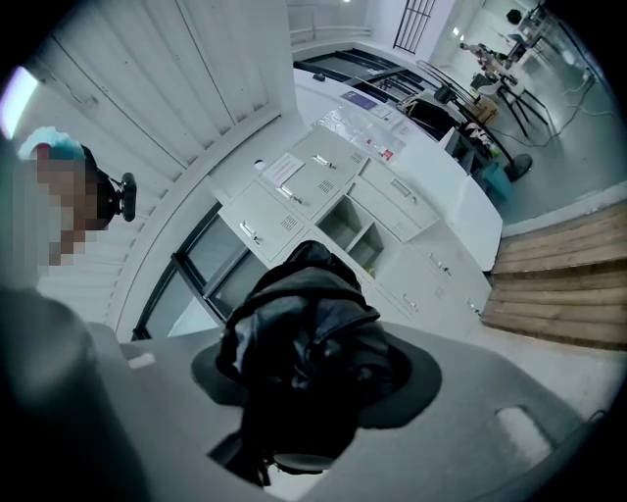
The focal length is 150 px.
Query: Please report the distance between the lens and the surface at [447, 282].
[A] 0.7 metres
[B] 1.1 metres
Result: [A]
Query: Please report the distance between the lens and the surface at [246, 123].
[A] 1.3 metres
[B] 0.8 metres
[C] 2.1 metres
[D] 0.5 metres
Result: [A]
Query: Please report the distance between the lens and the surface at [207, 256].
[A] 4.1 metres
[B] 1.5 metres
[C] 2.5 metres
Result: [B]
